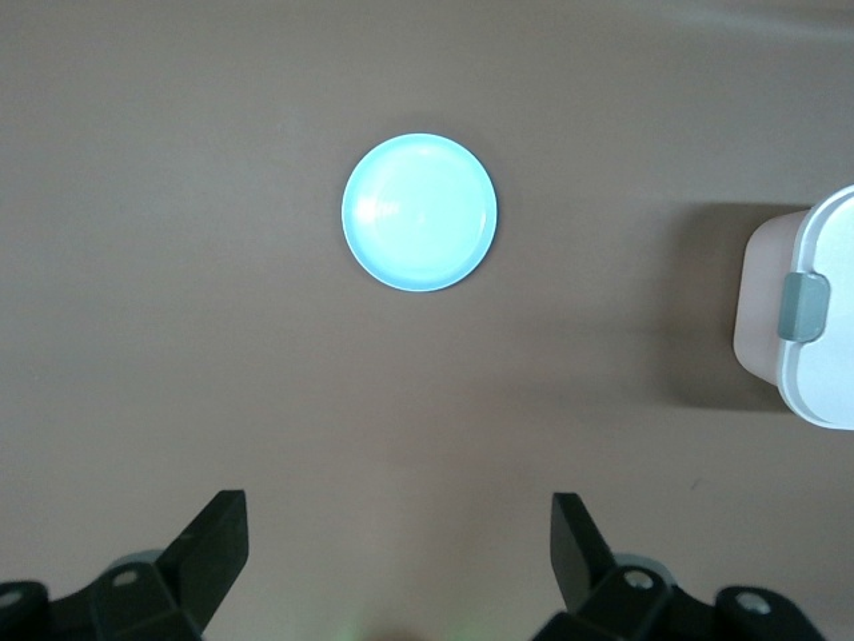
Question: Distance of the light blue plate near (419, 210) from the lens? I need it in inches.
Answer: 24.7

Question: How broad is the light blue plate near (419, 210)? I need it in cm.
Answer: 18.5

